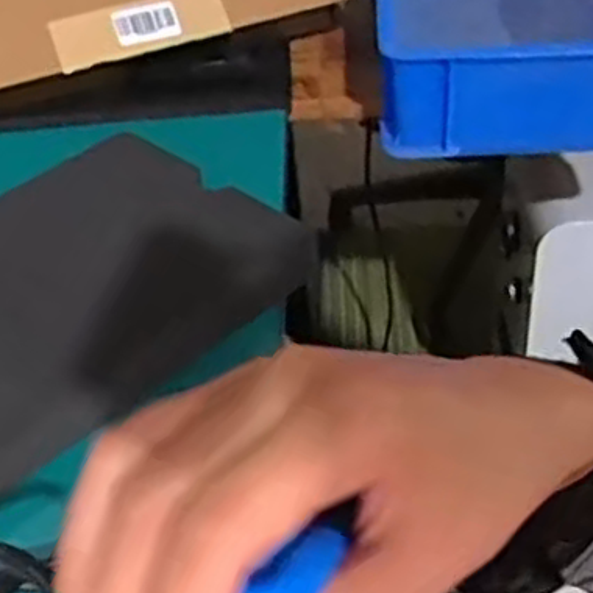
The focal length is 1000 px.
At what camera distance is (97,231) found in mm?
615

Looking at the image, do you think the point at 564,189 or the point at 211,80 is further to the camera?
the point at 564,189

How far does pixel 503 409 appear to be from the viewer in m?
0.26

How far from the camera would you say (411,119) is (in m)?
0.75

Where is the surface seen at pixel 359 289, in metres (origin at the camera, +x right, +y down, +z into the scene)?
(0.103, -0.012, 1.634)

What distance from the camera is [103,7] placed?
2.657ft

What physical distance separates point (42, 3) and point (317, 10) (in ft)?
0.75

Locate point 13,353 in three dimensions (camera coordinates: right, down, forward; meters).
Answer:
(-0.149, 0.030, 0.530)

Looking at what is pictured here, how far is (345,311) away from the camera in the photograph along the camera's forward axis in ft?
5.34

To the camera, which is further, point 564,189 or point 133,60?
point 564,189

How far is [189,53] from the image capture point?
80.9 centimetres

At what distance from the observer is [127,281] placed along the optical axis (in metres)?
0.58

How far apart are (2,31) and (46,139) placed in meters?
0.09

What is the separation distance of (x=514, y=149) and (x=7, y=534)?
18.45 inches

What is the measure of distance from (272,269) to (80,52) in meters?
0.29

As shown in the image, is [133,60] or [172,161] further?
[133,60]

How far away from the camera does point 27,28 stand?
791 mm

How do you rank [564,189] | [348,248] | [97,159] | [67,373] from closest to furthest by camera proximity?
[67,373] < [97,159] < [564,189] < [348,248]

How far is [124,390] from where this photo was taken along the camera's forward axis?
1.708ft

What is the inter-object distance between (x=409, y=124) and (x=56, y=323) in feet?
1.06

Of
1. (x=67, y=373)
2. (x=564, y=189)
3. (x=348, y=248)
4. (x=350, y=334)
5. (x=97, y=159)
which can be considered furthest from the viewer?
(x=348, y=248)

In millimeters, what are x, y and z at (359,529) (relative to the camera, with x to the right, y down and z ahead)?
(15, 56, 242)

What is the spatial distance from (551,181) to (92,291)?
0.58 meters
